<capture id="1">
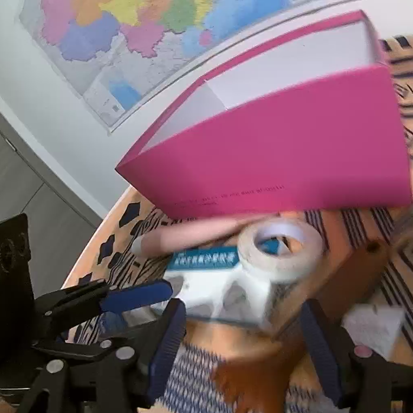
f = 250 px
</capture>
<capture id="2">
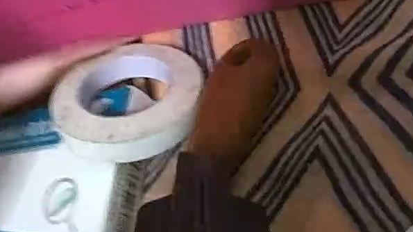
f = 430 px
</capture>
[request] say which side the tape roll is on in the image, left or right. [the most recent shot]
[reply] left
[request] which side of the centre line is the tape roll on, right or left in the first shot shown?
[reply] right
